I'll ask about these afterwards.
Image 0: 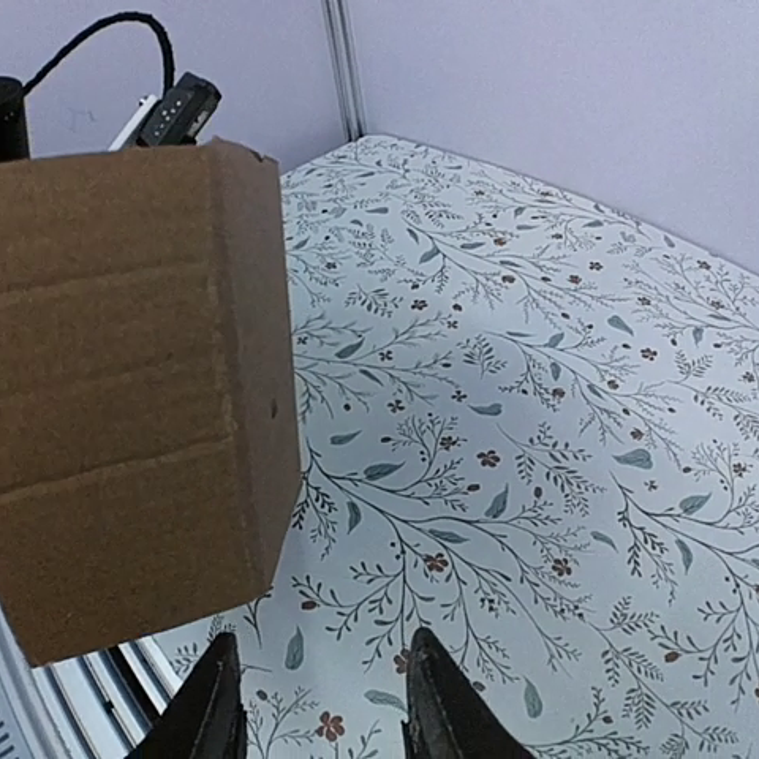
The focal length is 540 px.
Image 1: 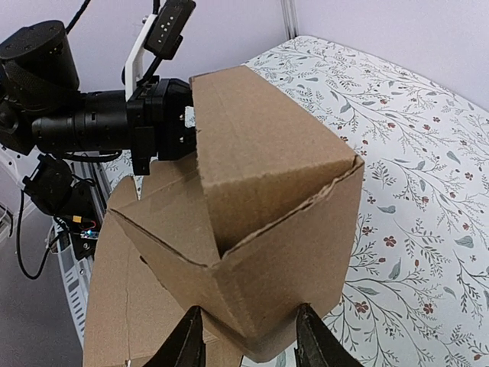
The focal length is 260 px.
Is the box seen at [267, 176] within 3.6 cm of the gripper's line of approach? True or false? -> False.
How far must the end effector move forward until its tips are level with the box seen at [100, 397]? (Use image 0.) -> 0.7 cm.
